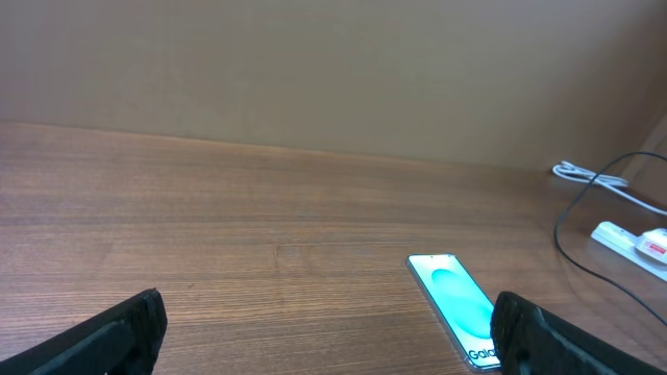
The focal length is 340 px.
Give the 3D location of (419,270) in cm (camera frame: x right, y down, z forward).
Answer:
(9.8, 9.5, 38.8)

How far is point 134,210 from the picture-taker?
0.386m

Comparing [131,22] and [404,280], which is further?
[131,22]

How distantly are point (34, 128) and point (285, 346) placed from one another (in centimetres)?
51.7

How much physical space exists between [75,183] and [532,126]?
841 millimetres

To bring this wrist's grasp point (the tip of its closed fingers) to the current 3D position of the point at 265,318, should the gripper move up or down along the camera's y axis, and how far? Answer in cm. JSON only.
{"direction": "down", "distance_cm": 8.1}

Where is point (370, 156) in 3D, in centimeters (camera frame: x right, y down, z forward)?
(7.2, -6.3, 67.5)

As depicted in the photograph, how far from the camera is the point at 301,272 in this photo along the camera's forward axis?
358mm

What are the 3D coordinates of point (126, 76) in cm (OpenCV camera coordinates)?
(-31.9, -17.1, 51.3)

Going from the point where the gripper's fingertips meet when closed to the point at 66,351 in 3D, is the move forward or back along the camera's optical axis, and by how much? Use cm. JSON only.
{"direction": "back", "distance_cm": 3.5}

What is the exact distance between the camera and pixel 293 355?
27.3cm

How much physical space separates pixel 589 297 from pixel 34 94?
82.3 centimetres

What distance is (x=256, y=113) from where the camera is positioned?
59.0cm

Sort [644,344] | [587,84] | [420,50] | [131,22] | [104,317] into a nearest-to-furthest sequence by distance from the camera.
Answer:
[104,317] → [644,344] → [131,22] → [420,50] → [587,84]

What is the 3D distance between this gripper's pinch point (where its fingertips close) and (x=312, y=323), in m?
0.227

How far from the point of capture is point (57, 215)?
35.5cm

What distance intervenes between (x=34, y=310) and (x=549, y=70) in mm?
865

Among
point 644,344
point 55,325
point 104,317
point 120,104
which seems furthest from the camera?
point 120,104

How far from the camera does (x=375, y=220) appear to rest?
47.8cm

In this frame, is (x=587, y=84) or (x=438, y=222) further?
(x=587, y=84)

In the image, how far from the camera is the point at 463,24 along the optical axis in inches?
23.33

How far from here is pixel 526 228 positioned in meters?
0.553

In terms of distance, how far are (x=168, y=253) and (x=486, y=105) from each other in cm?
64.2

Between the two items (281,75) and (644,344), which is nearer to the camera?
(644,344)

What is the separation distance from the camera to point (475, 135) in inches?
28.58

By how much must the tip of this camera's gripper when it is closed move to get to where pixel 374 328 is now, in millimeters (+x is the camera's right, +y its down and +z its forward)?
(38, 97, 217)

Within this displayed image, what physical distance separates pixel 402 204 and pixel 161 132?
0.421 metres
